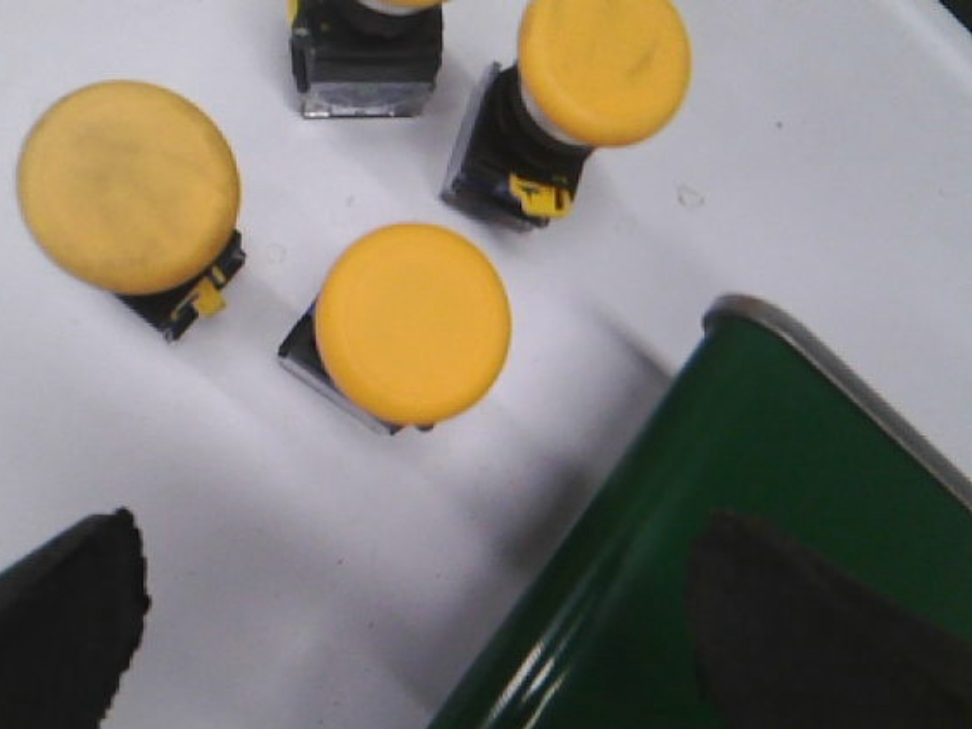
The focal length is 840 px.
[request] narrower than 15 mm, the yellow button at <126, 177>?
[reply] No
[request] What distance is the yellow button at <126, 177> from the camera at? Answer in millimetres. Tell me briefly.
[reply] Estimated at 151 mm.
